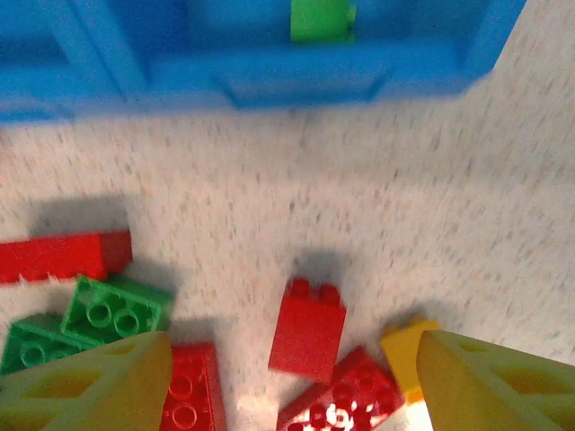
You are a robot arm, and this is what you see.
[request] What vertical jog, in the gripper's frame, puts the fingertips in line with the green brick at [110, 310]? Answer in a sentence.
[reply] The up/down offset of the green brick at [110, 310] from the tool axis, in the gripper's own frame, is 5.2 cm down.
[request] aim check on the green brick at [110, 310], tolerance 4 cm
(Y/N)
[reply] N
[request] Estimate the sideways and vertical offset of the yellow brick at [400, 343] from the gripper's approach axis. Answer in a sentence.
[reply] The alignment correction needed for the yellow brick at [400, 343] in the end effector's frame is 5.6 cm right and 6.7 cm down.
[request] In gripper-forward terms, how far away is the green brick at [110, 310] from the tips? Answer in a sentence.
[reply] The approach-axis offset between the TCP and the green brick at [110, 310] is 7.4 cm.
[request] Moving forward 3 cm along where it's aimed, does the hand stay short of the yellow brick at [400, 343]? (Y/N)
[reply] Y
